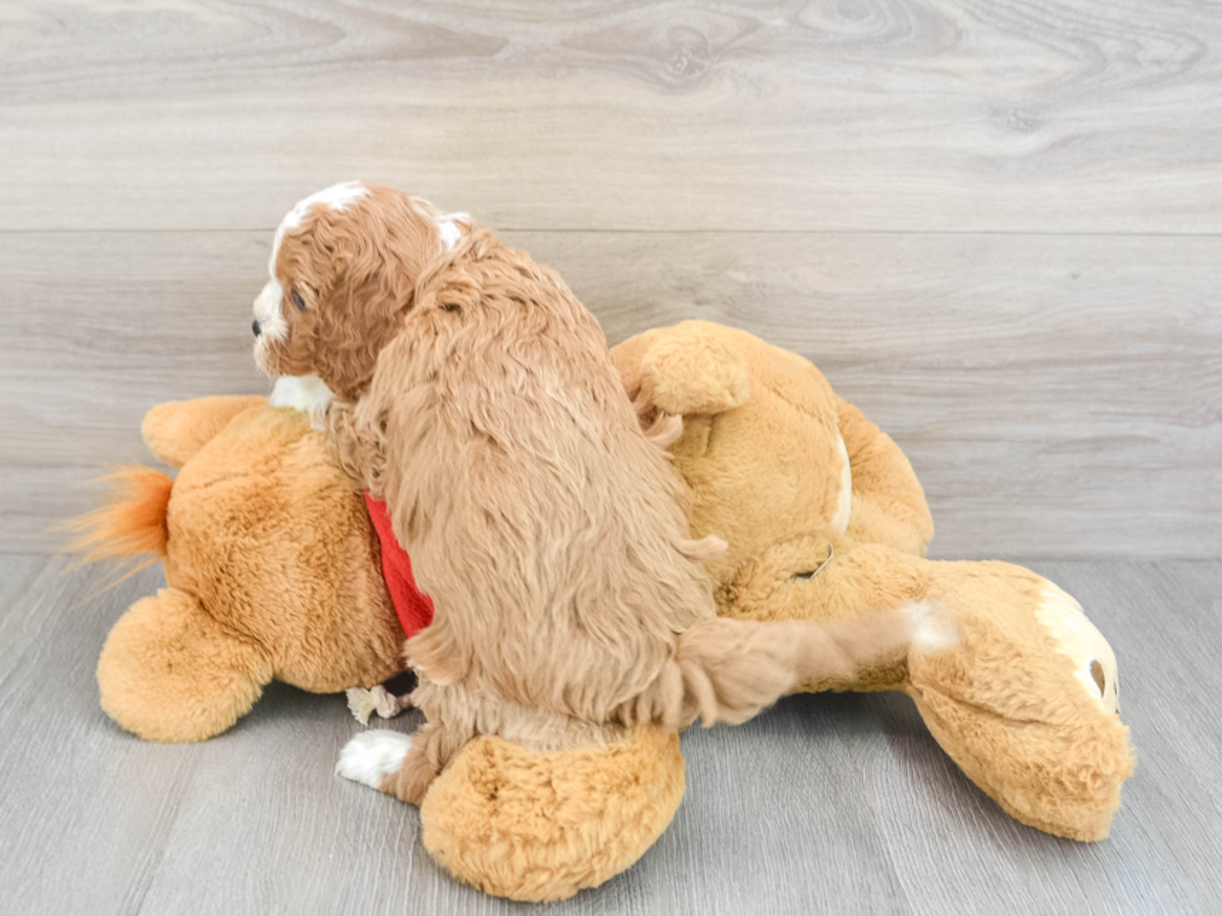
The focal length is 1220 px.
Input: Which is closer to where the photo was taken from, the fluffy cavapoo puppy or the stuffed bear plush near (778, 563)?
(a) the fluffy cavapoo puppy
(b) the stuffed bear plush
Output: (a) the fluffy cavapoo puppy
Input: Could you tell me how far apart the fluffy cavapoo puppy near (511, 491) and the stuffed bear plush near (778, 563) really are?
(a) 18.8 cm
(b) 30.2 cm
Output: (a) 18.8 cm
Input: What's the distance from my viewpoint to the point at (474, 71)?
(a) 42.1 cm
(b) 76.8 cm
(c) 139.9 cm
(d) 254.9 cm
Output: (b) 76.8 cm
Input: Let me know the depth of the point at (426, 480).
(a) 121.3 cm
(b) 496.7 cm
(c) 245.4 cm
(d) 59.9 cm
Output: (d) 59.9 cm
Input: I'd like the distance from the camera to the point at (522, 80).
(a) 35.3 cm
(b) 77.0 cm
Output: (b) 77.0 cm
Input: Estimate how far the point at (426, 480) lies from the point at (522, 80) in the physical scene.
(a) 7.8 cm
(b) 4.0 cm
(c) 15.5 cm
(d) 30.6 cm
Output: (d) 30.6 cm
Input: Camera-to-point at (935, 81) range?
(a) 77.2 cm
(b) 42.6 cm
Output: (a) 77.2 cm
Input: I'd like to know the distance between the point at (935, 81) and the point at (474, 71).
(a) 29.1 cm
(b) 42.4 cm
Output: (a) 29.1 cm
